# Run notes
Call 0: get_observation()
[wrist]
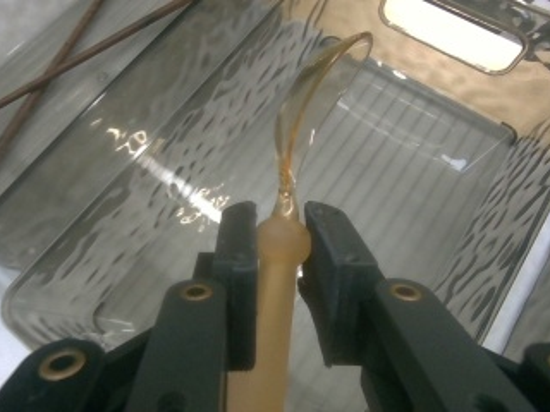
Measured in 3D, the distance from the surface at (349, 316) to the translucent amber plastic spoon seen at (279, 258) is 2 cm.
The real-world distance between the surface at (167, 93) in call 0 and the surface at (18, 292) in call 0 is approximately 13 cm.
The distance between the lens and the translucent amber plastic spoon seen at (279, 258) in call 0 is 9 cm.
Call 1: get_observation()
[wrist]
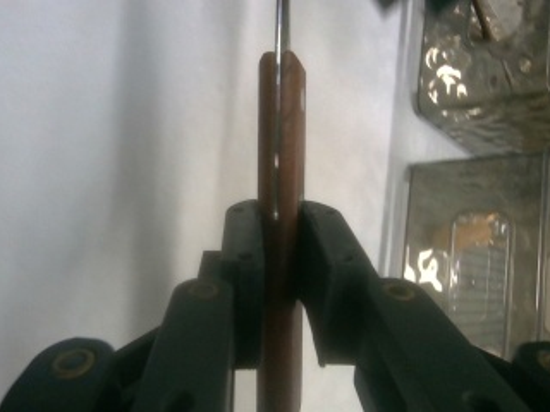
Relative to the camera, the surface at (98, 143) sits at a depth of 11 cm.
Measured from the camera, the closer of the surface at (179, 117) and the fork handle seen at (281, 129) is the fork handle seen at (281, 129).
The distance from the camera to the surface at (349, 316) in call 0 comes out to 8 cm.
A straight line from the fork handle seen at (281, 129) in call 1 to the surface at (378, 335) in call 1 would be 5 cm long.
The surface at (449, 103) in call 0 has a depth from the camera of 26 cm.
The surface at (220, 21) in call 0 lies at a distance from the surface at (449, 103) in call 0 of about 16 cm.
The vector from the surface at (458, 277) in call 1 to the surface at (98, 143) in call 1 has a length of 20 cm.
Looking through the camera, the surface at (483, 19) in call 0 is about 21 cm away.
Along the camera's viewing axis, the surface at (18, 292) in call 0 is 14 cm out.
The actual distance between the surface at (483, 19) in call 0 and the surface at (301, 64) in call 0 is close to 11 cm.
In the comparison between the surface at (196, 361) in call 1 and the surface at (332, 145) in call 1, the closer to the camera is the surface at (196, 361) in call 1.
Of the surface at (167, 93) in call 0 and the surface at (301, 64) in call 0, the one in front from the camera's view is the surface at (167, 93) in call 0.
